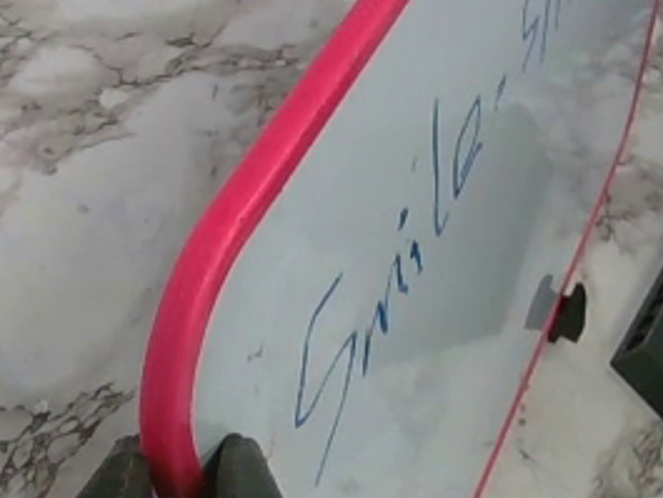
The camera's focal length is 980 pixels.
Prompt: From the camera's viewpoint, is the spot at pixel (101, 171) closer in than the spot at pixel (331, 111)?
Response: Nope.

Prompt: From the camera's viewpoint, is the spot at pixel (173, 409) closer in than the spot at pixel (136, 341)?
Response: Yep.

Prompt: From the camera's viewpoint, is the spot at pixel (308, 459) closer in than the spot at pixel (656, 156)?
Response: Yep.

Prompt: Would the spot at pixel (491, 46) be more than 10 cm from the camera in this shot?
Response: Yep.

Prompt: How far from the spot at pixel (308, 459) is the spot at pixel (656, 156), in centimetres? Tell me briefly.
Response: ~49.2 cm

